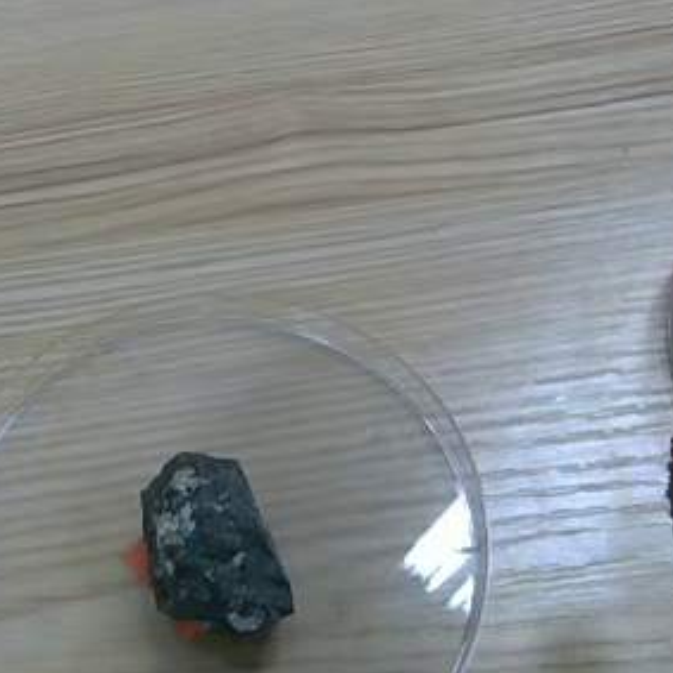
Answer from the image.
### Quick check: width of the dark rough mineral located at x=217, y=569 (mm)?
roughly 19 mm

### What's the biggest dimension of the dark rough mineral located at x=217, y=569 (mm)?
Roughly 29 mm.

